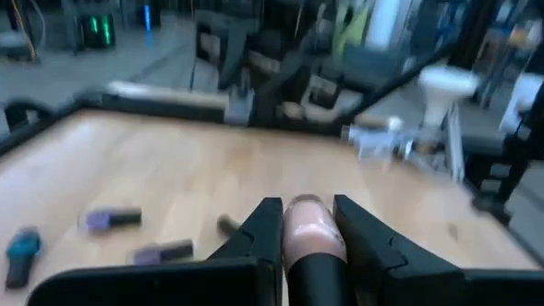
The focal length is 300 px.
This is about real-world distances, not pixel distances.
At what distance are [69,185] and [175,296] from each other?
0.441 metres

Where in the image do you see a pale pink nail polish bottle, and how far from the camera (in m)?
(306, 226), 0.080 m

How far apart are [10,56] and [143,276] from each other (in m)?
4.850

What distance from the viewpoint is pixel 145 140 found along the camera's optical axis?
0.526 meters

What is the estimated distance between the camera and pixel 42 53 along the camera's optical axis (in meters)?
3.941

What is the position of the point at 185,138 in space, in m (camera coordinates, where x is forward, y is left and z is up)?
(0.550, 0.157, 0.027)

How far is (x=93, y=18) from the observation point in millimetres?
4270

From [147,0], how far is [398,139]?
238.39 inches

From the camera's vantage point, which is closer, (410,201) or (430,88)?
(410,201)

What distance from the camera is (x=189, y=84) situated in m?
3.358

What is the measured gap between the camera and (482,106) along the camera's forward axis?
3.801 meters

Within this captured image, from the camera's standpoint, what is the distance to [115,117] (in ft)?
1.936

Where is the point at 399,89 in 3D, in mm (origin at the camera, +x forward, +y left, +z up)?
(567, -246, 123)

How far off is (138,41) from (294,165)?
560.9cm

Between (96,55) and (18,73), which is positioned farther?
(96,55)

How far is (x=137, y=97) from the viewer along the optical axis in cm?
64.9

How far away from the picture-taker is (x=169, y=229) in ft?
1.142

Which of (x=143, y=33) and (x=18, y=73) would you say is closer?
(x=18, y=73)
